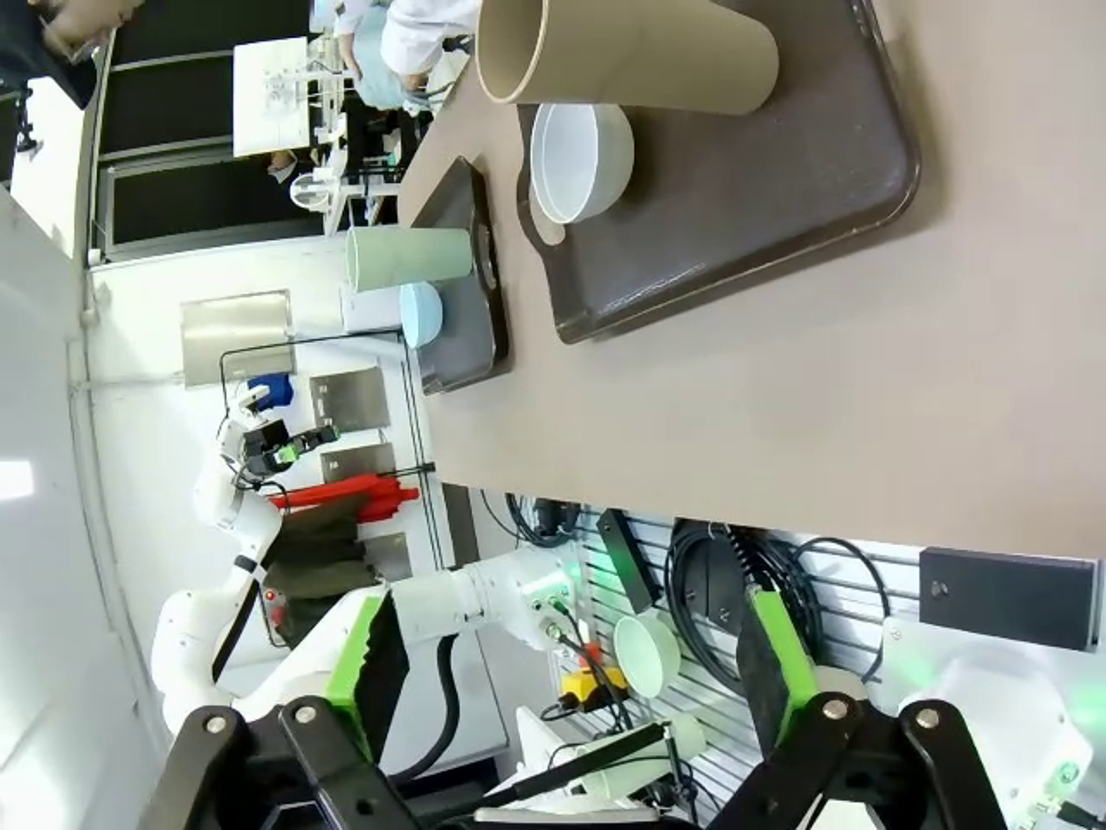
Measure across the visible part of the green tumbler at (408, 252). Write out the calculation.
Physical span ≈ 7.0 cm
Endpoints: (406, 228), (411, 282)
Span in pixels = sqrt((411 - 406)^2 + (282 - 228)^2) = 54 px
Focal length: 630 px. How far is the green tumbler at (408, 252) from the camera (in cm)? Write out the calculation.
Distance from the camera = focal length * physical span / span in pixels = 630 * 7.0 / 54 = 81.7 cm
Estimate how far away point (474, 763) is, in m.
4.593
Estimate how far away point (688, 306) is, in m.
0.445
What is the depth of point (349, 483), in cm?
402.2
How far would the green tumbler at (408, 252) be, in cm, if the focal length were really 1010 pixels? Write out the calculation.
Distance from the camera = focal length * physical span / span in pixels = 1010 * 7.0 / 54 = 130.9 cm
